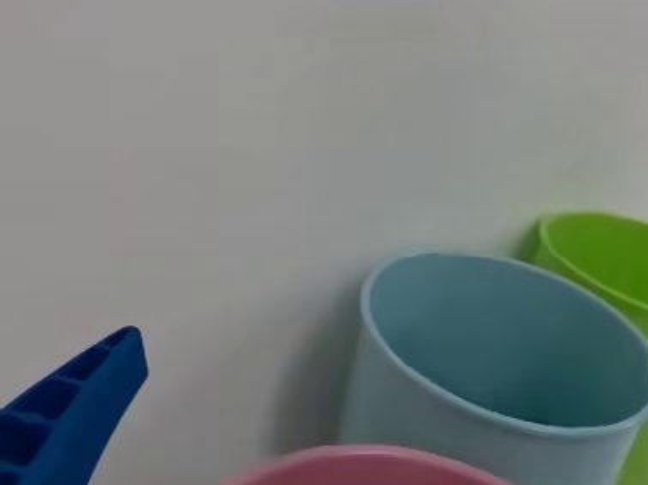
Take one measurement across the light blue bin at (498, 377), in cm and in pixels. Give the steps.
True size ≈ 14.5 cm
Opposite edges: (360, 324), (637, 435)
Size in the image = √((637 - 360)² + (435 - 324)²) = 298 px
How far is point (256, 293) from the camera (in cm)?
36.0
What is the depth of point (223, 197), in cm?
32.5
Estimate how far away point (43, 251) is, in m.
0.28
